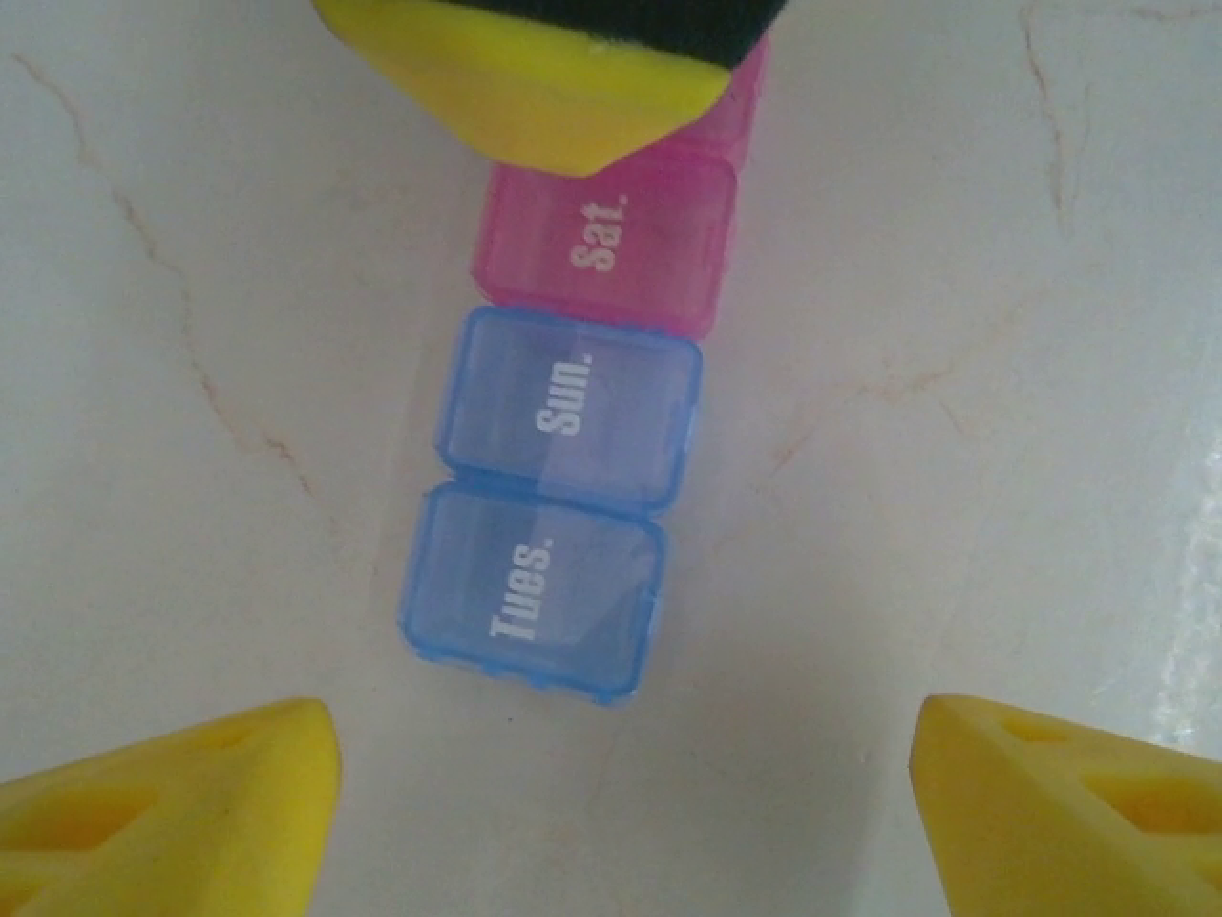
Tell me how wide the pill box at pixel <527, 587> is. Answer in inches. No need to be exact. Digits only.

1

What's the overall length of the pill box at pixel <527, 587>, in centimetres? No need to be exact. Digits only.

4

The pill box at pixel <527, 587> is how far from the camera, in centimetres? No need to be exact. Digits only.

11

